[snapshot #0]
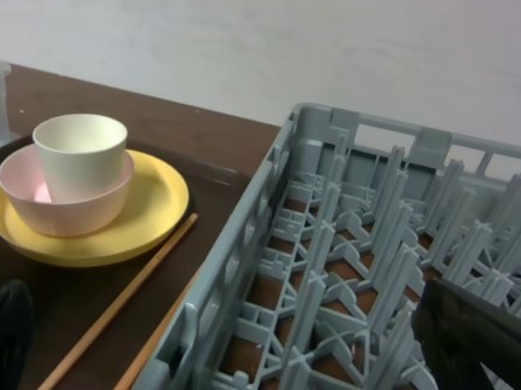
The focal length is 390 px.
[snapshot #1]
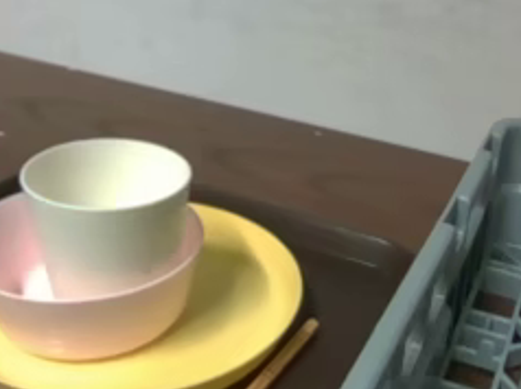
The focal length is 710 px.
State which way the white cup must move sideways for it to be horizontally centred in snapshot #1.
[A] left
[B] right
[B]
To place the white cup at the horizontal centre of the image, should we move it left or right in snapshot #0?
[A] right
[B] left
[A]
